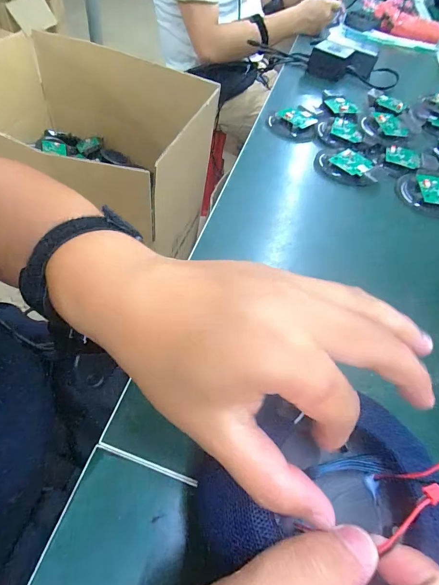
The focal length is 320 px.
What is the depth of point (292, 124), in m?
0.562
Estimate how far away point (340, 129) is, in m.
0.559
